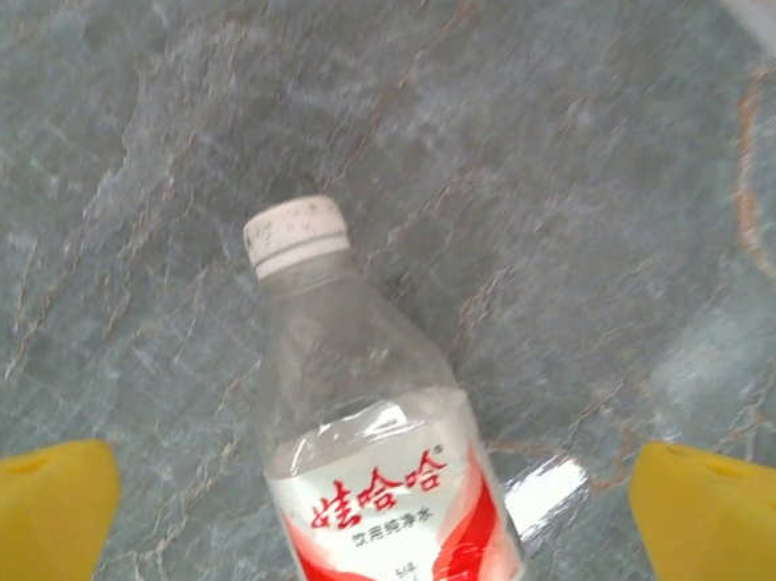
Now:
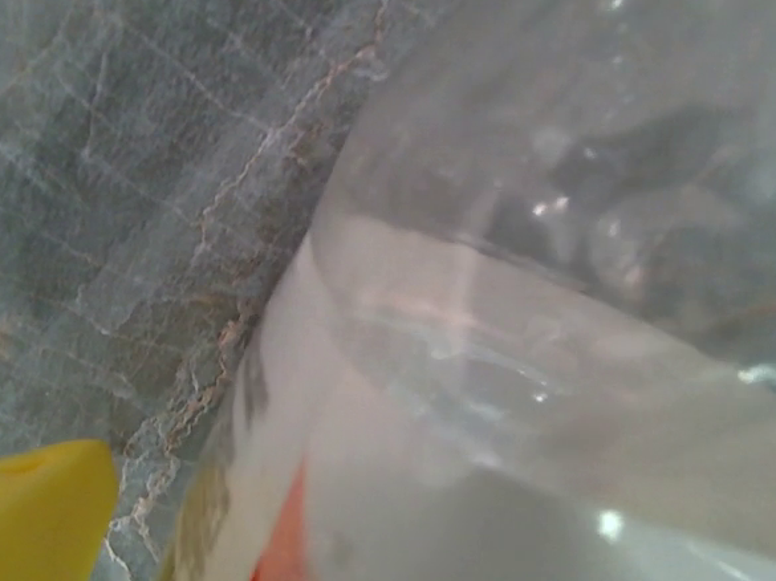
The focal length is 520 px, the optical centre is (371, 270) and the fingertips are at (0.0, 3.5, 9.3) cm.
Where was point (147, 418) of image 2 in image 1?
[176, 492]
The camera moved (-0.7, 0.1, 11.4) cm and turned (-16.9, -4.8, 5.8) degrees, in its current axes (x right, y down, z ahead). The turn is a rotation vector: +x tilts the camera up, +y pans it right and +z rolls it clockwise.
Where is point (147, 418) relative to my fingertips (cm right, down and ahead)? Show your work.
In image 1: (176, 492)
Lens distortion: small
With the camera's turn undone = (176, 492) rotated by (16.9, 4.8, -5.8) degrees = (251, 338)
Parallax in x = 251 - 147 = 104 px
Pixels from centre = 251 - 371 = -120 px
Depth = (focal length * move right - pixels from centre * move ahead) / parallax = (520 * (-0.7) - (-120) * 11.4) / 104 = (-364 - (-1368)) / 104 = 1004 / 104 = 9.7 cm
Right of the camera = (x - centre x) * depth / focal length = (147 - 371) * 9.7 / 520 = -4.2 cm
Down from the camera = (y - centre y) * depth / focal length = (418 - 270) * 9.7 / 520 = 2.8 cm
Offset = (right, down, depth) - fingertips = (-4.2, 2.8, 9.7) - (0.0, 3.5, 9.3) = (-4.2, -0.7, 0.4) cm
If I closed now, would that point be between the fingertips? maybe
